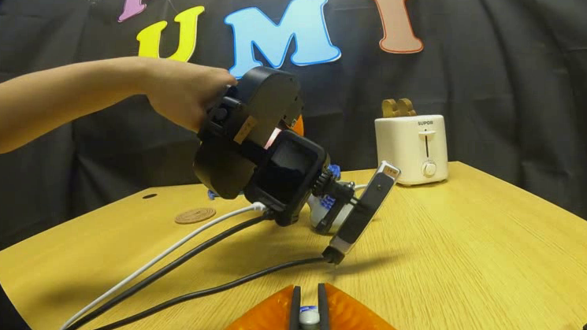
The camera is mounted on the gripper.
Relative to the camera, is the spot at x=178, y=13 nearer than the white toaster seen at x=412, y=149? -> No.
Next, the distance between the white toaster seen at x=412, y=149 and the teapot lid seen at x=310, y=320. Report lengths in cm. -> 46.1
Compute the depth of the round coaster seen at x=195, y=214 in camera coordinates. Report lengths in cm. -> 51.1
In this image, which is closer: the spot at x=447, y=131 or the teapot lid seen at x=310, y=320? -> teapot lid seen at x=310, y=320
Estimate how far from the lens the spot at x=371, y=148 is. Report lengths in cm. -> 70.9
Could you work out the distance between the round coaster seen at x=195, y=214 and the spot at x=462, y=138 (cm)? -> 77.8
